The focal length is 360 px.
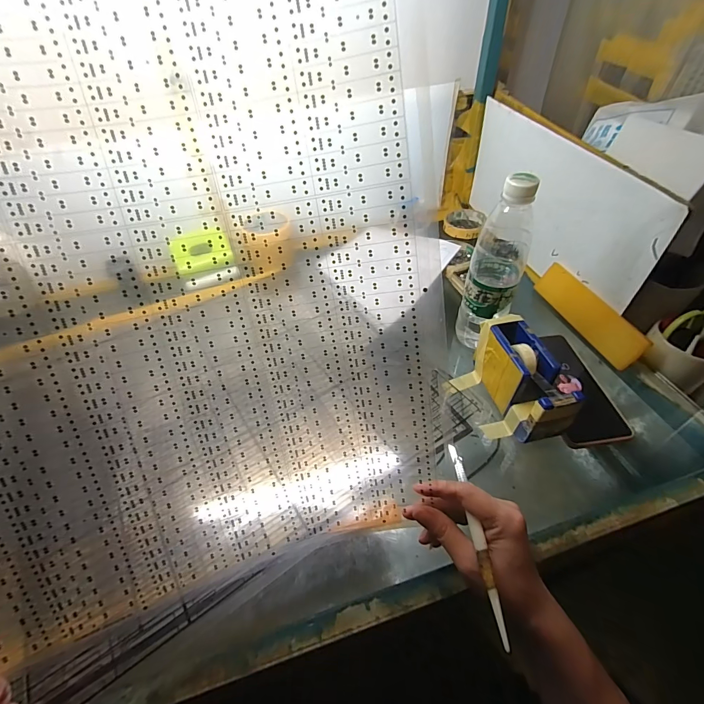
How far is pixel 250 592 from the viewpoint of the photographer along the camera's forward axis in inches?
13.05

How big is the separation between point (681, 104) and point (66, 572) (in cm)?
81.1

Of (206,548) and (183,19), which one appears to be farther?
(206,548)

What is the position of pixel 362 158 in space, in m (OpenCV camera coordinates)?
(0.006, -0.119, 0.220)

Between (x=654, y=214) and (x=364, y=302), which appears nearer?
(x=364, y=302)

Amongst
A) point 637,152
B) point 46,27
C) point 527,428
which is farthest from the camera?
point 637,152

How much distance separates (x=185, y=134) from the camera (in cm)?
21.9

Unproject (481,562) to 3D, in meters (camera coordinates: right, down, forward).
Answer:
(0.101, 0.165, 0.281)

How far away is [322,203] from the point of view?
0.23m

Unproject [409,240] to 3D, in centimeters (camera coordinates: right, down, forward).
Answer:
(3.8, -7.3, 23.4)

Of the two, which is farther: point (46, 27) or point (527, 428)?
point (527, 428)

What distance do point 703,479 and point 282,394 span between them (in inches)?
18.14

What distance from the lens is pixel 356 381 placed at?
278mm

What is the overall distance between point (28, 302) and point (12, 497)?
0.13 m

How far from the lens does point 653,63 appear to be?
20.97 inches

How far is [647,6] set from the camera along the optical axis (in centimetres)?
52.4

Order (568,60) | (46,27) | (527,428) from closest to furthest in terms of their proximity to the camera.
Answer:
(46,27), (527,428), (568,60)

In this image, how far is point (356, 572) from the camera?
1.109 ft

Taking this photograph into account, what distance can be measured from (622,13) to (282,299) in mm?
745

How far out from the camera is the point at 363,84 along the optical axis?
0.675 feet

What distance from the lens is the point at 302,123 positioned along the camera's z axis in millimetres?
216

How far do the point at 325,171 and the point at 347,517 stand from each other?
0.28 meters

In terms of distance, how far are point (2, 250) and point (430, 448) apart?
31.5 centimetres
